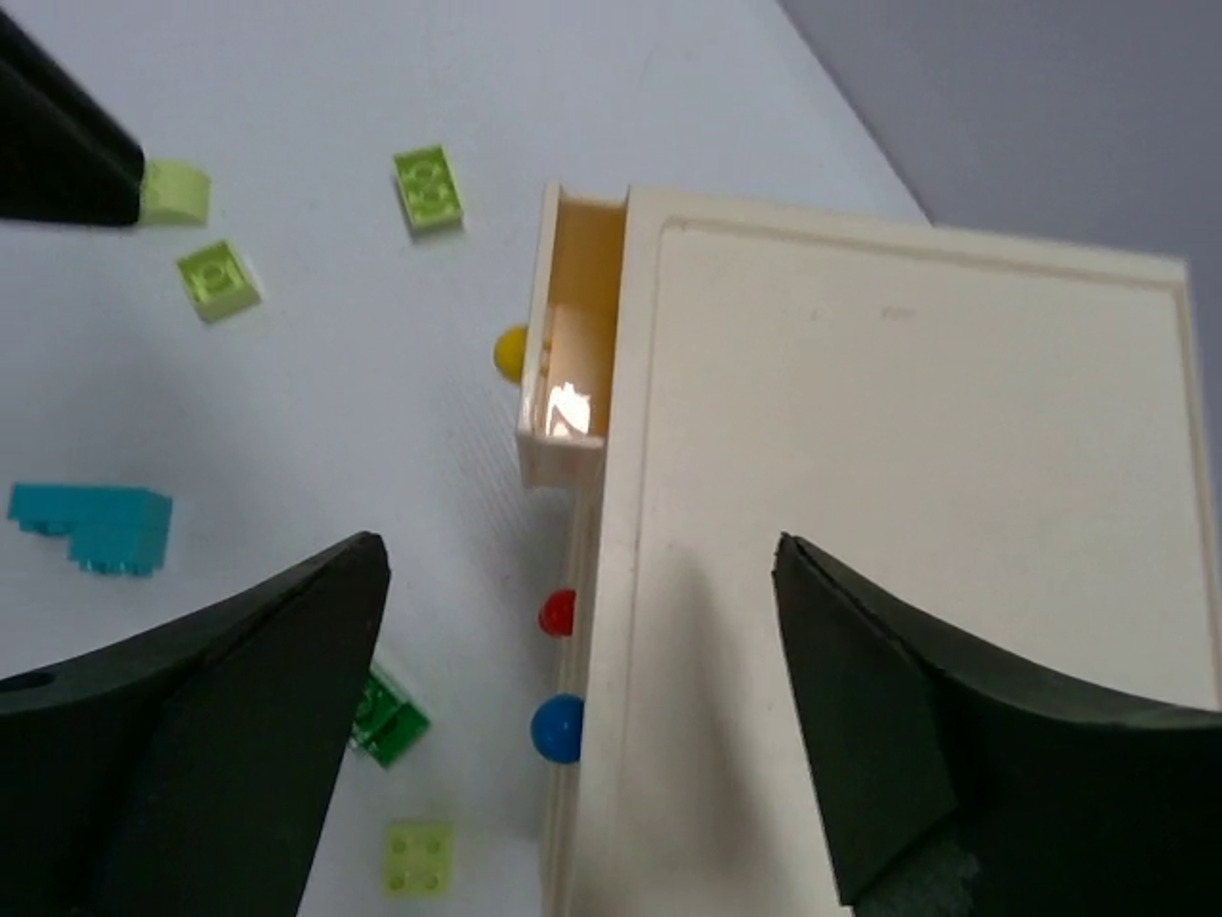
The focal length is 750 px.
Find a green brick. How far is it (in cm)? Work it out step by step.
Position in the image: (422, 170)
Edges: (402, 195), (454, 182)
Span in pixels = √((454 - 402)² + (195 - 182)²) = 54 px
Real span ≈ 3.2 cm
Depth = focal length · real span / span in pixels = 750 · 3.2 / 54 = 44.4 cm
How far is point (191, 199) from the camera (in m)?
0.43
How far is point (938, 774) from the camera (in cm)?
7.9
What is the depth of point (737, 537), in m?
0.19
